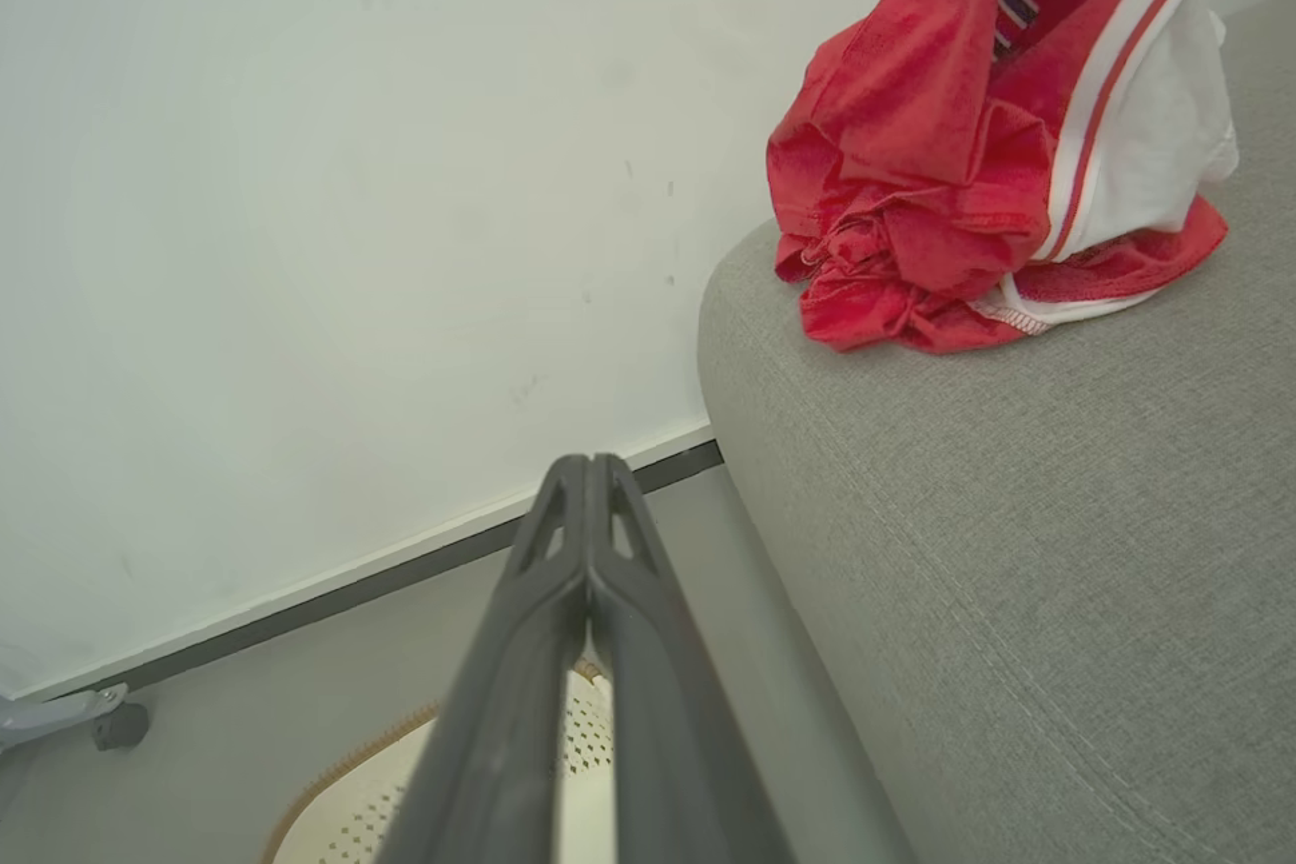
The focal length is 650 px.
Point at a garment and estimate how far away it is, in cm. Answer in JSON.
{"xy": [1002, 140], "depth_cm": 25.0}
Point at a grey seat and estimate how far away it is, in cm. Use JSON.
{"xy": [1114, 521], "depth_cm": 21.6}
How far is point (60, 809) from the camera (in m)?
0.80
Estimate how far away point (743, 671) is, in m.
0.60
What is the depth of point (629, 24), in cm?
54.3
